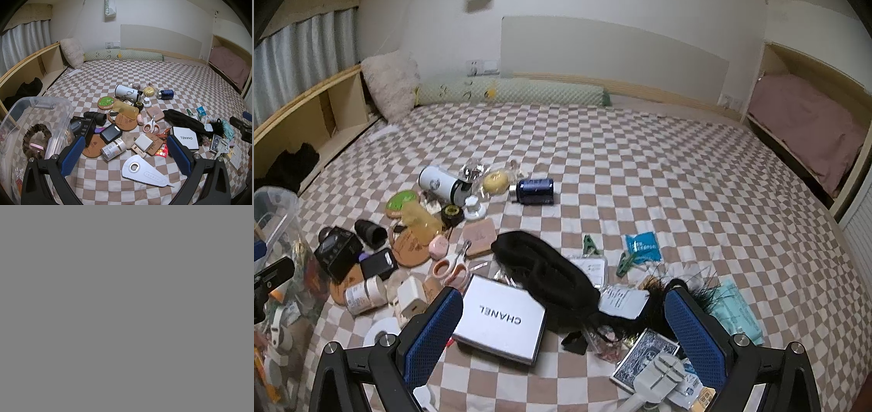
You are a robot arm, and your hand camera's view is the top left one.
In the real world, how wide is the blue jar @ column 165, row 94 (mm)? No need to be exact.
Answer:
approximately 53 mm
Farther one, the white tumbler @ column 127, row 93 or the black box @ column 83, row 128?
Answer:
the white tumbler
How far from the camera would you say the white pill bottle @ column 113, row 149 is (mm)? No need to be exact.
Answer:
approximately 283 mm
